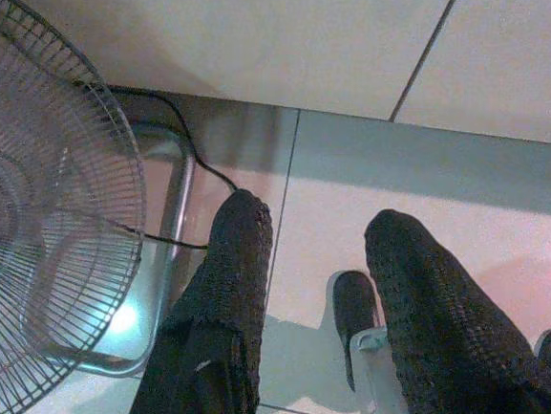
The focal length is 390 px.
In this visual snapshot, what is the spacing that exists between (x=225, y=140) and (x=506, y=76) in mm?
419

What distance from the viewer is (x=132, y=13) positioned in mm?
407

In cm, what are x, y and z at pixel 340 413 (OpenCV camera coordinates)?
(10.1, 32.2, 59.5)

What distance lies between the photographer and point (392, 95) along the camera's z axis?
488mm

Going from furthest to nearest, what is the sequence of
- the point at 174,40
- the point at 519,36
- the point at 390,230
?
the point at 174,40, the point at 519,36, the point at 390,230

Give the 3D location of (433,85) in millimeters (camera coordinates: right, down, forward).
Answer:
(184, -141, 442)

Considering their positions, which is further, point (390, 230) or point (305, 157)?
point (305, 157)

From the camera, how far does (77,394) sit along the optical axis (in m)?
0.64

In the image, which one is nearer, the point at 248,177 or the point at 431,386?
the point at 431,386

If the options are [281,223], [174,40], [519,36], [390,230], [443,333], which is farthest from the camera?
[281,223]

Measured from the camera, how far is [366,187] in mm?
627

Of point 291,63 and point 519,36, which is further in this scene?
point 291,63

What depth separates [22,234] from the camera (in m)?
0.39

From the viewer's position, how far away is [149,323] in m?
0.63

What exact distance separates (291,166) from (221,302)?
0.58 meters

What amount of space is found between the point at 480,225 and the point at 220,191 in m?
0.43

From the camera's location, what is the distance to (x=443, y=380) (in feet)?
0.20

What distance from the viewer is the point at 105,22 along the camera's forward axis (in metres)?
0.42

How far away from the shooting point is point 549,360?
0.56m

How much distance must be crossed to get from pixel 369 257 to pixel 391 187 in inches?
21.62

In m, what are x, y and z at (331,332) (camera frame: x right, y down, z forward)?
(0.090, 0.200, 0.610)

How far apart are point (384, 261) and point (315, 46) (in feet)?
1.22

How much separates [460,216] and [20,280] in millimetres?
598
